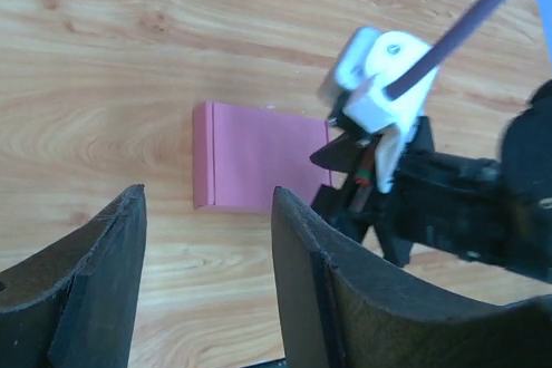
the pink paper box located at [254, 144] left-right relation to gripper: right
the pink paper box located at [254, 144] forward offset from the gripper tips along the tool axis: 6 inches
